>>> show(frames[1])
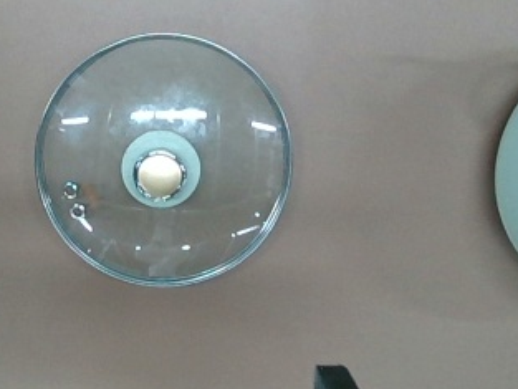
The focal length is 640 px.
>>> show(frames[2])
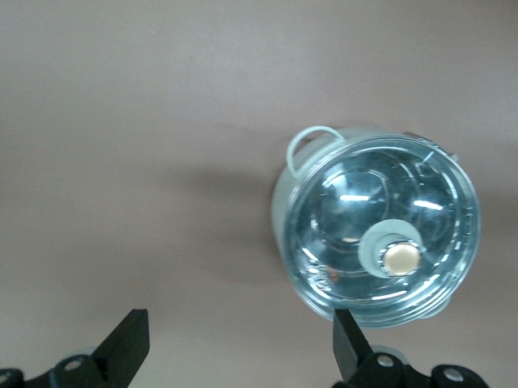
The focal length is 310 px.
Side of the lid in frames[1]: left.
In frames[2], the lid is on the right.
